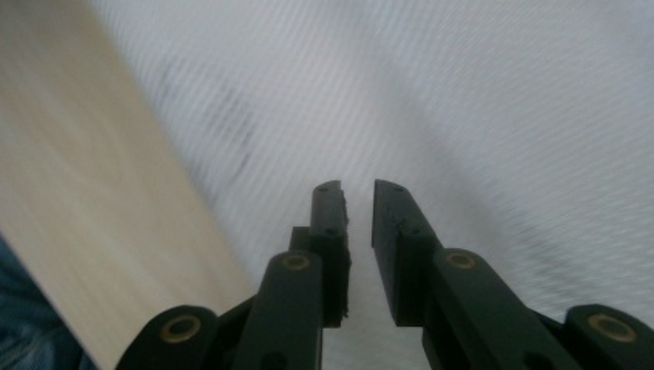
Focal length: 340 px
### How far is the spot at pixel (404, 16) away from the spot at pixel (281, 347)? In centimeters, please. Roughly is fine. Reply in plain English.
distance from the spot at pixel (404, 16) to the spot at pixel (281, 347) is roughly 14 cm

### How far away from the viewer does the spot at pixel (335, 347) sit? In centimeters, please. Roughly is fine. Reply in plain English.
The estimated depth of the spot at pixel (335, 347) from the camera is 12 cm.

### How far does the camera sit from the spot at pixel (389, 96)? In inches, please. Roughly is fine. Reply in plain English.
Along the camera's viewing axis, the spot at pixel (389, 96) is 5 in out.

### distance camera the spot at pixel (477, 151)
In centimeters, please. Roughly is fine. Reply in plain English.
In camera coordinates, the spot at pixel (477, 151) has a depth of 13 cm.

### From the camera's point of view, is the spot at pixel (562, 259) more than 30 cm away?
No.

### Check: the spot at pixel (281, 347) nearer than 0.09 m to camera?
Yes.

